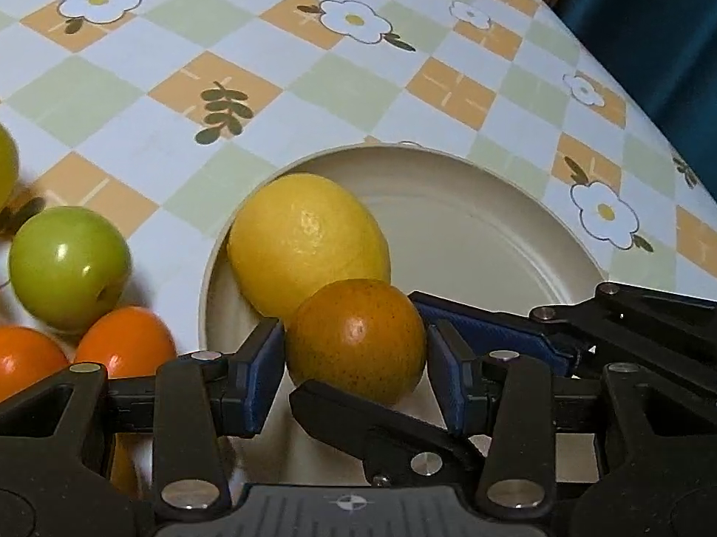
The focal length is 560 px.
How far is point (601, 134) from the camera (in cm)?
39.7
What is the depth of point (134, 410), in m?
0.096
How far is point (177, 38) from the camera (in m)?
0.314
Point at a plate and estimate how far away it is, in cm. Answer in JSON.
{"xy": [466, 236], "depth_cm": 27.1}
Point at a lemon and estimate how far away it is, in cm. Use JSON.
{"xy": [301, 233], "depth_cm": 19.1}
